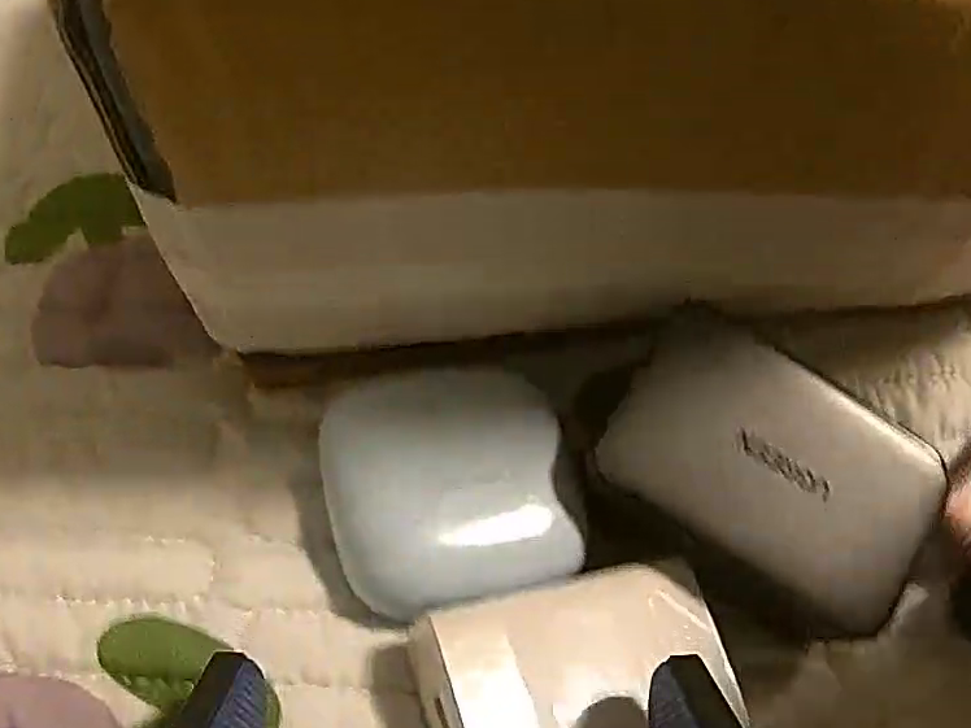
### Camera-wise, the cardboard box at (614, 99) or the pale blue case at (445, 495), which is closer?
the cardboard box

### How far is the white block at (549, 709) from where the picture was taken?
4.8 in

### For a two-finger grasp, how wide is the pale blue case at (445, 495)?
1.7 in

### How much is the distance from the grey power bank at (770, 475) to the white block at (549, 709)?
2.2 in

### Kindly provide the distance between the cardboard box at (614, 99) and the pale blue case at (445, 495).
2.9 in

